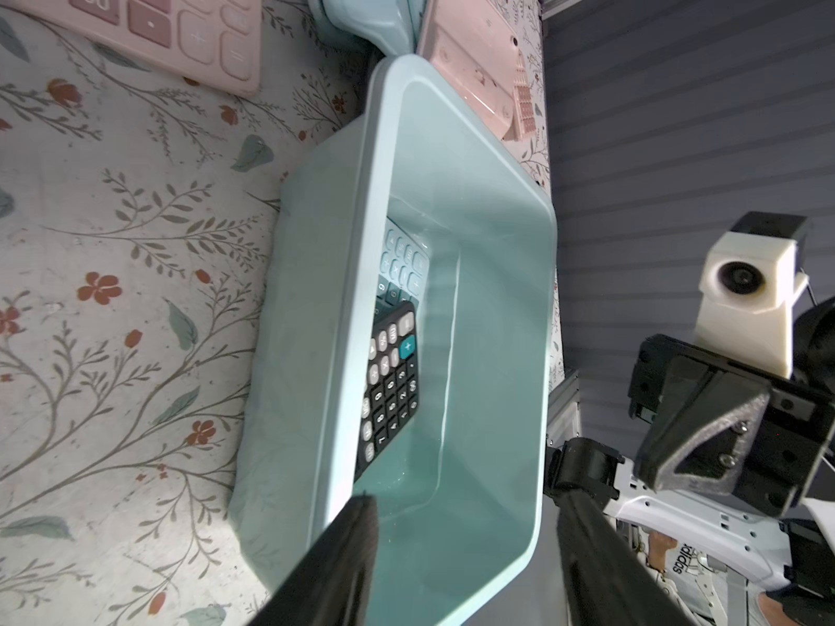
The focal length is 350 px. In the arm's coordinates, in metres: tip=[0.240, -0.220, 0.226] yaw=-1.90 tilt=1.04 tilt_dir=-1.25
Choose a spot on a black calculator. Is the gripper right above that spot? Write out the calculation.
Black calculator: at (392, 385)
Spot straight below the gripper: (314, 460)
Offset right in the picture ≈ 0.137 m
Offset up in the picture ≈ 0.009 m
Picture right, in the arm's axes = (cos(yaw), sin(yaw)) = (cos(-1.90), sin(-1.90)) = (-0.323, -0.946)
Picture up, in the arm's axes = (-sin(yaw), cos(yaw)) = (0.946, -0.323)
Move = offset right * picture right + offset up * picture up = 0.137 * (-0.323, -0.946) + 0.009 * (0.946, -0.323) = (-0.036, -0.133) m
New position = tip + move = (0.240, -0.220) + (-0.036, -0.133) = (0.204, -0.353) m
Length of the move = sqrt((-0.036)^2 + (-0.133)^2) = 0.138 m
Lined up (within 0.02 m)? 0.138 >= 0.02, so no
